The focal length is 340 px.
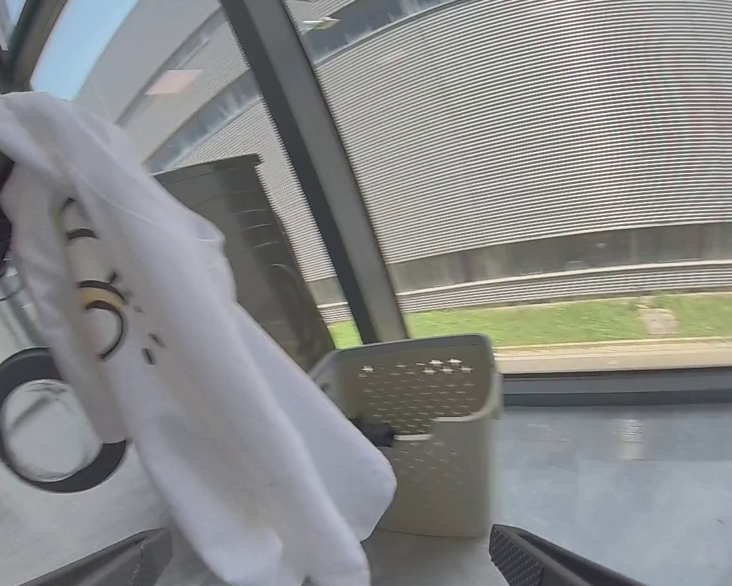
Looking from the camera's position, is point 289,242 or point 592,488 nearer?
point 592,488

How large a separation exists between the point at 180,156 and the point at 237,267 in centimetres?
60.5

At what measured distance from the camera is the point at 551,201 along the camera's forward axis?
2.342ft

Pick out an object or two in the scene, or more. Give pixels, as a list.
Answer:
- pale laundry basket (424, 425)

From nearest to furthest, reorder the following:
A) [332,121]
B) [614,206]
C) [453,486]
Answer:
[453,486] < [614,206] < [332,121]

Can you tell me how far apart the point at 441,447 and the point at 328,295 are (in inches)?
22.34

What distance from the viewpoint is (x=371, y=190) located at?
85.5 cm

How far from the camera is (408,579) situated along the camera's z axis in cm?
51.7

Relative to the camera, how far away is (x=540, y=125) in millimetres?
661

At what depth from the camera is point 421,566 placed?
53.8 centimetres

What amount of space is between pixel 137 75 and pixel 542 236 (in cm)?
135.7

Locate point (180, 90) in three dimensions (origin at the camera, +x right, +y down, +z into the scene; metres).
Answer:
(-0.552, -0.662, 0.915)

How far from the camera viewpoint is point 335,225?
80.4 centimetres

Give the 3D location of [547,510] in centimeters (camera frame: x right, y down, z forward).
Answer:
(39.1, 43.0, 56.8)

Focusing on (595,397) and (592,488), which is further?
(595,397)

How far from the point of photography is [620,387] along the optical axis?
2.473 feet

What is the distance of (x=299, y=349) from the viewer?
0.832m

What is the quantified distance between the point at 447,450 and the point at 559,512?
0.346 meters
